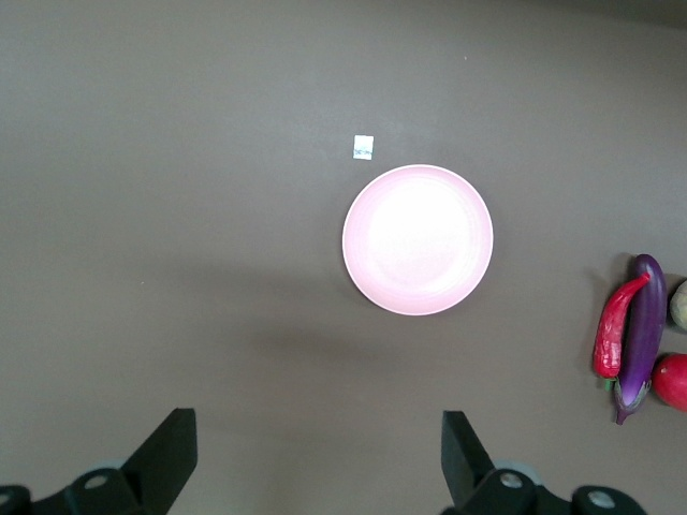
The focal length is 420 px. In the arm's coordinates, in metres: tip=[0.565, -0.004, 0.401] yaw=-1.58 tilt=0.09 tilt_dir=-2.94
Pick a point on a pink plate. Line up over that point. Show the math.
Pink plate: at (419, 235)
Going straight down, the gripper lands at: (333, 254)
Gap right in the picture ≈ 0.117 m
Gap up in the picture ≈ 0.024 m
Picture right, in the arm's axes = (cos(yaw), sin(yaw)) = (cos(-1.58), sin(-1.58)) = (-0.009, -1.000)
Picture up, in the arm's axes = (-sin(yaw), cos(yaw)) = (1.000, -0.009)
Move = gap right × picture right + gap up × picture up = 0.117 × (-0.009, -1.000) + 0.024 × (1.000, -0.009) = (0.023, -0.117) m
New position = tip + move = (0.565, -0.004) + (0.023, -0.117) = (0.588, -0.121) m
Distance to move = √(0.023² + (-0.117)²) = 0.119 m
Already lined up (within 0.02 m)? 0.119 ≥ 0.02, so no
